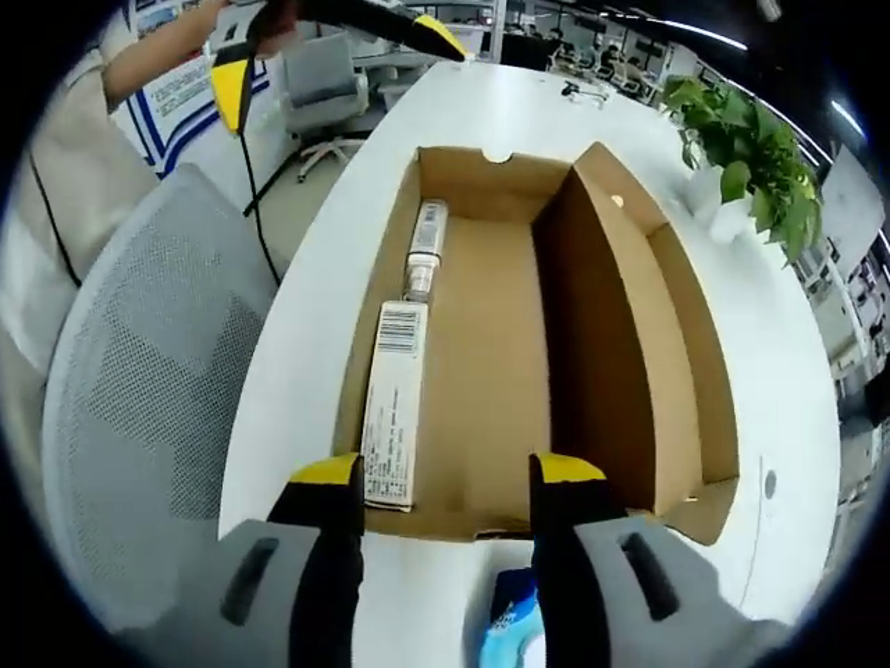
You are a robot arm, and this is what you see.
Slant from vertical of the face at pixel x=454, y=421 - 90°
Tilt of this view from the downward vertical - 28°
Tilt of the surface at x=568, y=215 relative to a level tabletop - 82°
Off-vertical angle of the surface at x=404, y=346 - 88°
